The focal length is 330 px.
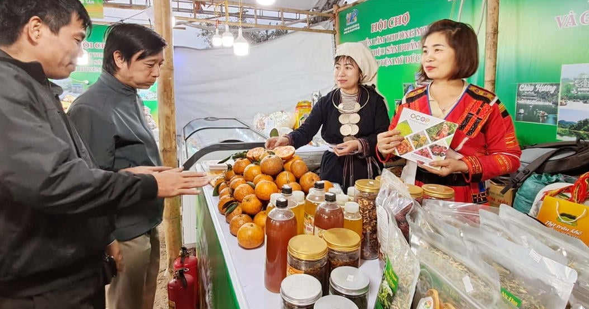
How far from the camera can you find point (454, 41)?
4.94 feet

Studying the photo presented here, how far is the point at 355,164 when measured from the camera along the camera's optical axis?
2.14 m

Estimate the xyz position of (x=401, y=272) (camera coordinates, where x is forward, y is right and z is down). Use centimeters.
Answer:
(64, 21, 23)

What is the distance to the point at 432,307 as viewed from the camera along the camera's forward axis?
55 cm

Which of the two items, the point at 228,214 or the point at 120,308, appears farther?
the point at 120,308

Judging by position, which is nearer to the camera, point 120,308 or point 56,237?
point 56,237

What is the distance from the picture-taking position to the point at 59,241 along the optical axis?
109cm

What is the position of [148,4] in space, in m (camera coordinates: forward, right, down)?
(6.54, -2.89, -2.95)

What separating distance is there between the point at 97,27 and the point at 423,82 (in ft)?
19.1

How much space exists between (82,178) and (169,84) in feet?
5.97

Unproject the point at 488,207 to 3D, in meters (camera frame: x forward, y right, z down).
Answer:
(0.96, 0.55, 0.15)

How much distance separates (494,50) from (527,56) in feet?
0.91

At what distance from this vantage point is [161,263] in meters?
3.42

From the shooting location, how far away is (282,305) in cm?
70

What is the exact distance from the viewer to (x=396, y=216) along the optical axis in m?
0.91

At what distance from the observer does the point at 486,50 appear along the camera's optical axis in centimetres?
307

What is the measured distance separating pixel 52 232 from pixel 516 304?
50.8 inches

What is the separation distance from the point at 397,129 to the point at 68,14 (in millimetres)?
1349

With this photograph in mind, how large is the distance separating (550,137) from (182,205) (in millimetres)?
3194

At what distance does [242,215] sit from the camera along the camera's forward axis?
1.36m

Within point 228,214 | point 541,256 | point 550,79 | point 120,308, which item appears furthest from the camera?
point 550,79

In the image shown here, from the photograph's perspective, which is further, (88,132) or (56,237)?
(88,132)

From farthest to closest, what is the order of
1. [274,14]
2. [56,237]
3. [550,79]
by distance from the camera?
1. [274,14]
2. [550,79]
3. [56,237]
